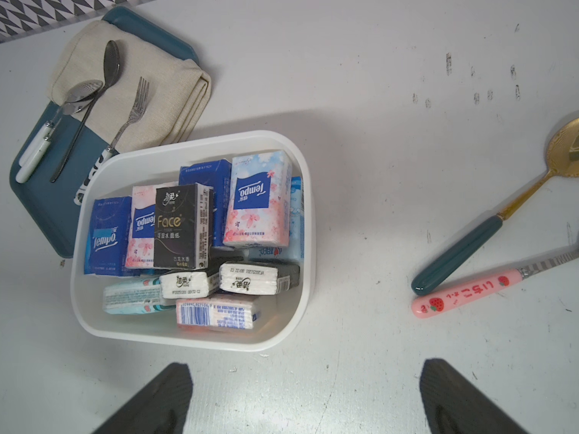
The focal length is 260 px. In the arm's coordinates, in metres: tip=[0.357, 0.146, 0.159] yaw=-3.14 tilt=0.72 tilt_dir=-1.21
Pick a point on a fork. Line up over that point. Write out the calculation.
Fork: pixel (141, 95)
Spot straight below the gripper: (337, 315)
Offset right in the image ≈ -0.237 m
Offset up in the image ≈ 0.244 m
Image right, in the arm's axes = (cos(yaw), sin(yaw)) = (cos(-3.14), sin(-3.14)) = (-1.000, -0.002)
Image up, in the arm's axes = (-sin(yaw), cos(yaw)) = (0.002, -1.000)
Move = offset right · image right + offset up · image up = -0.237 · (-1.000, -0.002) + 0.244 · (0.002, -1.000) = (0.237, -0.244) m
New position = tip + move = (0.357, 0.146) + (0.237, -0.244) = (0.594, -0.098) m
Distance to move = √(0.237² + (-0.244)²) = 0.340 m
Lined up before moving (within 0.02 m)? 0.340 ≥ 0.02, so no
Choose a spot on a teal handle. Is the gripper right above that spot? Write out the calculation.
Teal handle: pixel (454, 257)
Spot straight below the gripper: (337, 315)
Offset right in the image ≈ 0.097 m
Offset up in the image ≈ 0.049 m
Image right, in the arm's axes = (cos(yaw), sin(yaw)) = (cos(-3.14), sin(-3.14)) = (-1.000, -0.002)
Image up, in the arm's axes = (-sin(yaw), cos(yaw)) = (0.002, -1.000)
Move = offset right · image right + offset up · image up = 0.097 · (-1.000, -0.002) + 0.049 · (0.002, -1.000) = (-0.097, -0.049) m
New position = tip + move = (0.357, 0.146) + (-0.097, -0.049) = (0.260, 0.097) m
Distance to move = √((-0.097)² + (-0.049)²) = 0.109 m
Lined up (within 0.02 m)? 0.109 ≥ 0.02, so no
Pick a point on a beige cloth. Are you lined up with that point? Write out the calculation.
Beige cloth: pixel (179, 88)
Spot straight below the gripper: (337, 315)
Offset right in the image ≈ -0.175 m
Offset up in the image ≈ 0.237 m
Image right, in the arm's axes = (cos(yaw), sin(yaw)) = (cos(-3.14), sin(-3.14)) = (-1.000, -0.002)
Image up, in the arm's axes = (-sin(yaw), cos(yaw)) = (0.002, -1.000)
Move = offset right · image right + offset up · image up = -0.175 · (-1.000, -0.002) + 0.237 · (0.002, -1.000) = (0.175, -0.237) m
New position = tip + move = (0.357, 0.146) + (0.175, -0.237) = (0.532, -0.091) m
Distance to move = √(0.175² + (-0.237)²) = 0.295 m
Lined up (within 0.02 m)? 0.295 ≥ 0.02, so no
